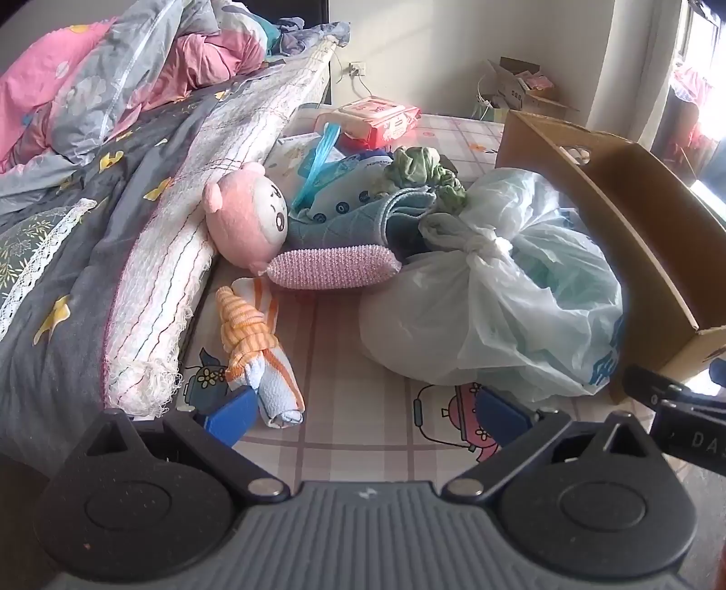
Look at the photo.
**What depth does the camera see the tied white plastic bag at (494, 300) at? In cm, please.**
It's roughly 20.0 cm from the lens.

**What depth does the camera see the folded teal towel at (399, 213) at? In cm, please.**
It's roughly 26.6 cm from the lens.

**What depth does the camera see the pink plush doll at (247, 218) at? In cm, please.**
It's roughly 26.5 cm from the lens.

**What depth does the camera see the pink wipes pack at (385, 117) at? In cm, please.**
It's roughly 47.2 cm from the lens.

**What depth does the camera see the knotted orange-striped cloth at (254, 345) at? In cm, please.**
It's roughly 22.7 cm from the lens.

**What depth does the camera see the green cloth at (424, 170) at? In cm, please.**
It's roughly 27.5 cm from the lens.

